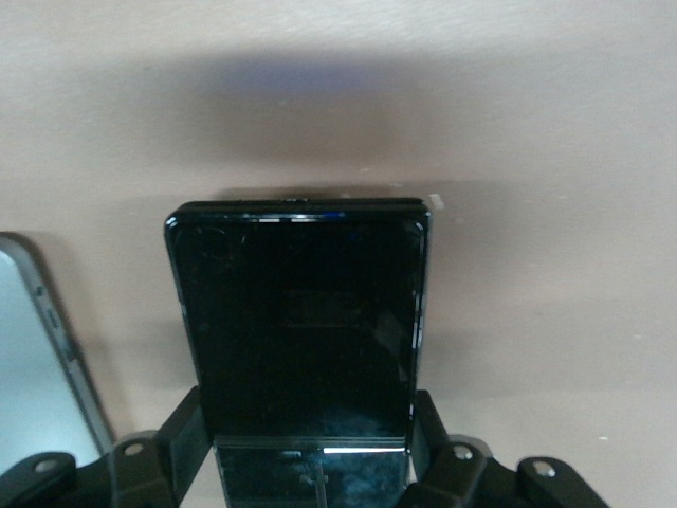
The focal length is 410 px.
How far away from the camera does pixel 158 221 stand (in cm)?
13.8

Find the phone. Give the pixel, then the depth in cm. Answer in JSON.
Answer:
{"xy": [300, 316], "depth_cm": 12.1}

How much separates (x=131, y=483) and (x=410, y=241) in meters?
0.091

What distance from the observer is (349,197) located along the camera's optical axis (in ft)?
0.436

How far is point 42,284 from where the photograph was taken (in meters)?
0.148

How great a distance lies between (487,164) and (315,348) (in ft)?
0.255

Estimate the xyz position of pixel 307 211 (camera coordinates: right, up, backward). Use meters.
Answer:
(-0.009, 0.012, -0.108)

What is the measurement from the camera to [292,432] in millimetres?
140

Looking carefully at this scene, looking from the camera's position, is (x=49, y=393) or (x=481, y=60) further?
(x=49, y=393)

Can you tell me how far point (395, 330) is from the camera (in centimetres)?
12.2

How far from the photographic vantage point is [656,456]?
0.179 meters

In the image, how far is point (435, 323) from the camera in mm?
153

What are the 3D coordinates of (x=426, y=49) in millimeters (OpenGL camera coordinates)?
(24, 58, -114)

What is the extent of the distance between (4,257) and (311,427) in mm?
118

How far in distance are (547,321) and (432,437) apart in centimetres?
6.6

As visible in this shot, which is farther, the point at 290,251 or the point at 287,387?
the point at 287,387

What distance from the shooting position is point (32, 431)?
174mm

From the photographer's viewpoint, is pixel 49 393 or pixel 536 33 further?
pixel 49 393
